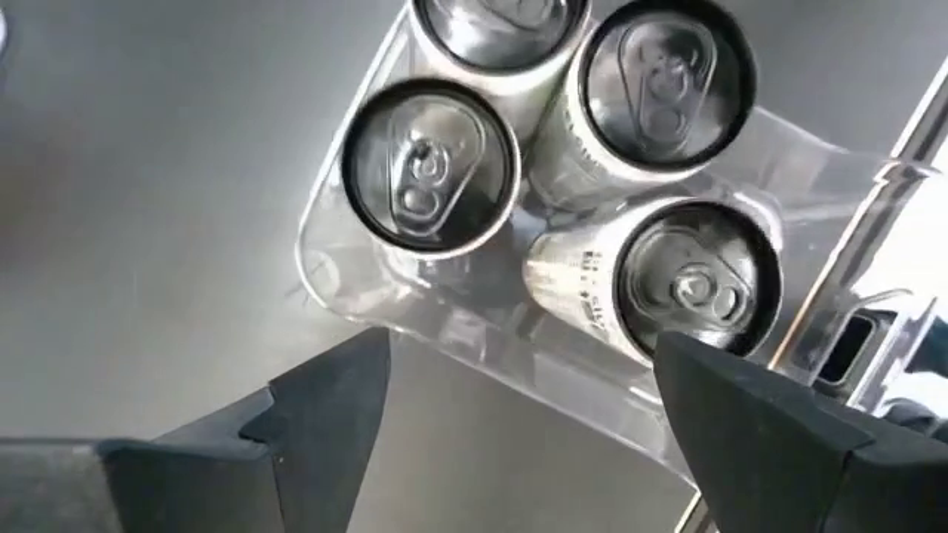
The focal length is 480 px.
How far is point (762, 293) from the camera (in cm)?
14.5
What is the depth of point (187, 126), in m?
0.308
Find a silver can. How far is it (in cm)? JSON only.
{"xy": [498, 45], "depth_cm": 14.5}
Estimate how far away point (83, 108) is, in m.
0.309
